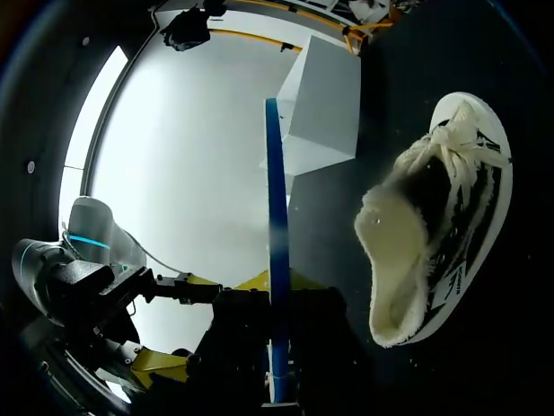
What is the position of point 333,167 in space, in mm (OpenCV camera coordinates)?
(132, -94, 422)

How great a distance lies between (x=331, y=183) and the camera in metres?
0.417

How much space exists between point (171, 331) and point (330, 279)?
1875 millimetres

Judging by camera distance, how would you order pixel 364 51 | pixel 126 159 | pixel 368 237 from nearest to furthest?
1. pixel 368 237
2. pixel 364 51
3. pixel 126 159

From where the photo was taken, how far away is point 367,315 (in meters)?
0.216

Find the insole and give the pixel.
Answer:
(277,187)

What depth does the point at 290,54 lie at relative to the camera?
1510mm

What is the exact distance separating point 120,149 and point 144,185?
1.566ft

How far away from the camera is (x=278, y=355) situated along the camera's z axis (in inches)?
3.00

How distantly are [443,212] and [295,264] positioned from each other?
0.479 meters

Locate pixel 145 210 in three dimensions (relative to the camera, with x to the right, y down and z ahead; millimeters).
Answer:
(-1153, 32, 1379)

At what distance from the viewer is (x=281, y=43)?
957 mm

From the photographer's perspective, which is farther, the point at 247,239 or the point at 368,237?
the point at 247,239

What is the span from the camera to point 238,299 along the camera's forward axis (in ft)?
0.251

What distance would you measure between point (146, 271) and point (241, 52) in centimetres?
207.5

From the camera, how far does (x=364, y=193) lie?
299 mm

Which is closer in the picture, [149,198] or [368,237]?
[368,237]

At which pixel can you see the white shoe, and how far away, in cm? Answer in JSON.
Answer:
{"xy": [441, 224], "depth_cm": 7.6}

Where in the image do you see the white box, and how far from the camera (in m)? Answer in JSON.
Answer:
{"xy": [325, 98], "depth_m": 0.317}

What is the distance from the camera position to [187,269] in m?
1.477
